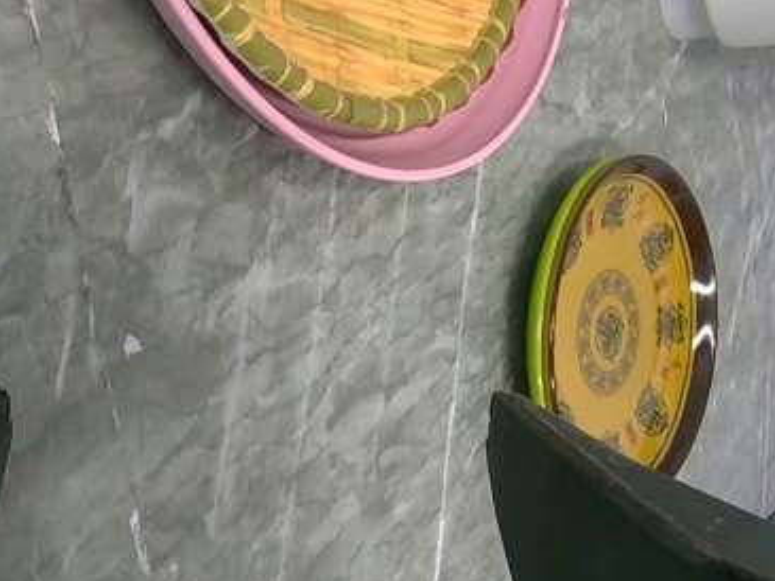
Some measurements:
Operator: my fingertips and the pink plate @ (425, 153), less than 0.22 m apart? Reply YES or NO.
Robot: YES
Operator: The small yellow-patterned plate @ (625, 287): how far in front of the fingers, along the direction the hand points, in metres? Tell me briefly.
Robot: Around 0.164 m to go.
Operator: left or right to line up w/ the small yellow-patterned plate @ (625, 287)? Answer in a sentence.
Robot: That's right.
